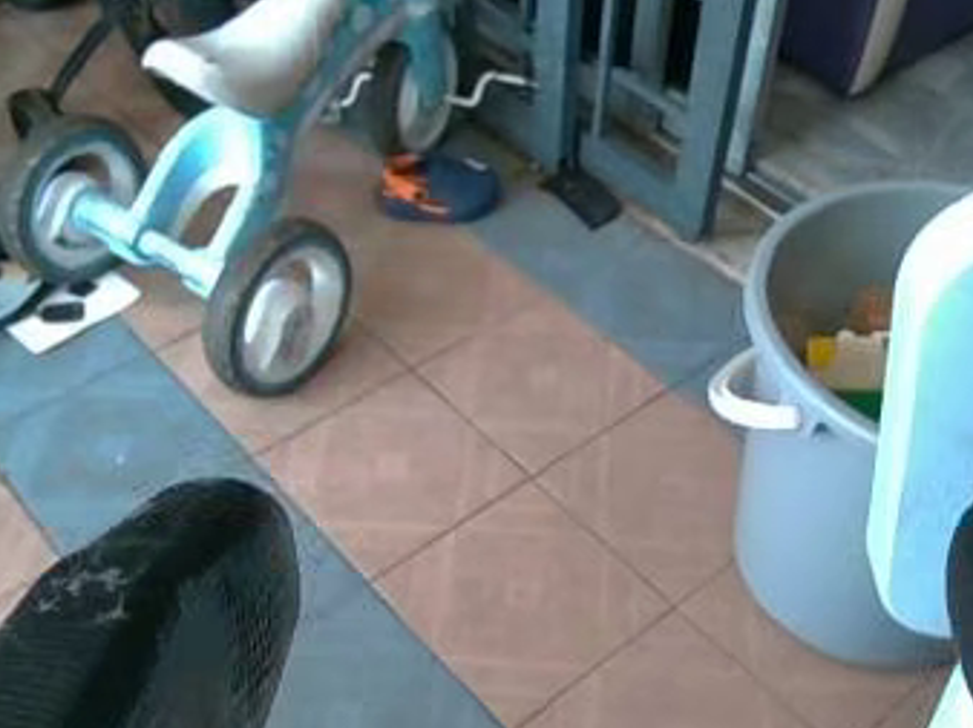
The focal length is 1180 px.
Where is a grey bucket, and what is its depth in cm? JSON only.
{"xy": [807, 479], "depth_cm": 84.9}
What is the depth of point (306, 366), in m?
1.143
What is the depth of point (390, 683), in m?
0.966
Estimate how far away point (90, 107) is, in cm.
143.6
